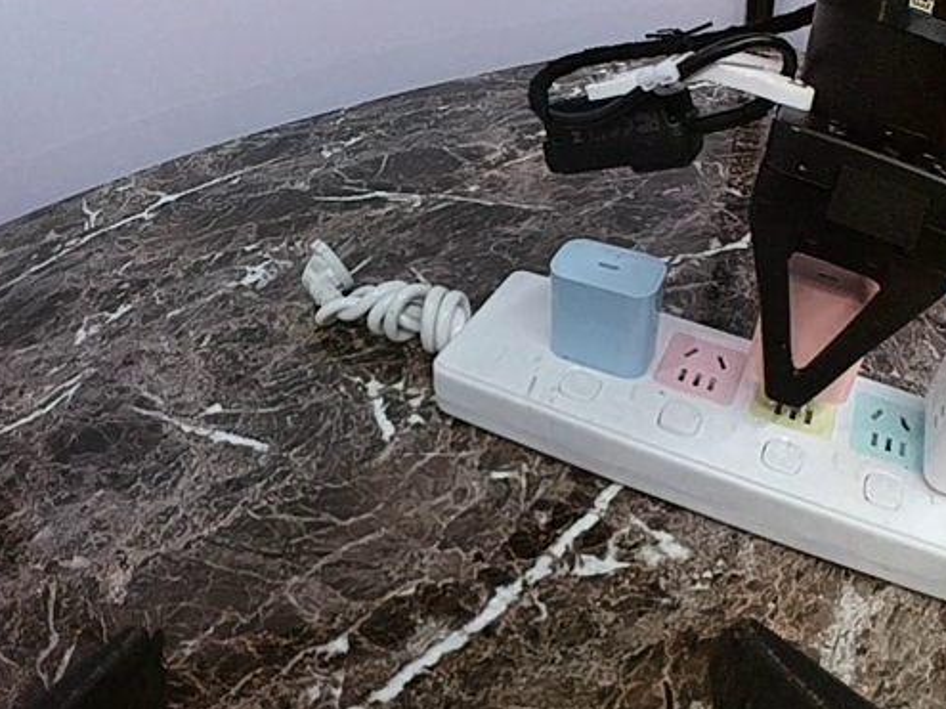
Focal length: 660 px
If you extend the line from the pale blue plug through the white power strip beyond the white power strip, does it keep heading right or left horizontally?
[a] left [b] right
b
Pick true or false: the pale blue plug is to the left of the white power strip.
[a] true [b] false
a
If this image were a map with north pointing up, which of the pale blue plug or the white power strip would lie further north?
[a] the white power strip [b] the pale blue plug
b
